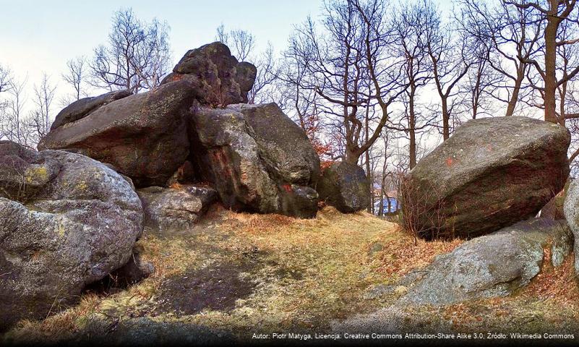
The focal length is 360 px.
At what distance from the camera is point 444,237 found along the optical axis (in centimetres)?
752

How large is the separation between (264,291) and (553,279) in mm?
4638

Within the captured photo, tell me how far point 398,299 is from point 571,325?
2173 millimetres

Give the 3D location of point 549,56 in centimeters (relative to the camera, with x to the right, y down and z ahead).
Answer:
(724, -327, 1009)

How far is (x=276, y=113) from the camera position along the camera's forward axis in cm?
1318

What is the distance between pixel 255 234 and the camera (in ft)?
33.7

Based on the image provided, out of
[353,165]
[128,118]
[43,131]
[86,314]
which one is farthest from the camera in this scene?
[43,131]

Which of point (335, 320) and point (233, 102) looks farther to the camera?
point (233, 102)

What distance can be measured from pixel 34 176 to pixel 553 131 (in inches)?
397

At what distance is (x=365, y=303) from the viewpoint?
5742 mm

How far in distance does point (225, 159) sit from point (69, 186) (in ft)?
16.6

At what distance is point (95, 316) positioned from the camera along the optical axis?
5762 millimetres

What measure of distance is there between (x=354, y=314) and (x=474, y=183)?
11.8 ft

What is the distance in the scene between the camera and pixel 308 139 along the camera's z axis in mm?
13164

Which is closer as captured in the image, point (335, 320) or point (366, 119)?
point (335, 320)

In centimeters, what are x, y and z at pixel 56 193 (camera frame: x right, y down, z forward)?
(-469, 40, 731)

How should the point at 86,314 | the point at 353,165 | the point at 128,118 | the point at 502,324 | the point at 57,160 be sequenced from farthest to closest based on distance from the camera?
the point at 353,165 > the point at 128,118 > the point at 57,160 > the point at 86,314 > the point at 502,324

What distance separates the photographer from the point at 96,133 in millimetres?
10719

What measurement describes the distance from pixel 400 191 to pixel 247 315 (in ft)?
14.8

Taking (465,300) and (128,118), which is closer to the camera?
(465,300)

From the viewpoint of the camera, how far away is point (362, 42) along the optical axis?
58.6 ft

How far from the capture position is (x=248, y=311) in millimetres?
5828

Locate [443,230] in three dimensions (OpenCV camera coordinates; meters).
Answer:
(3.16, 1.17, 7.45)
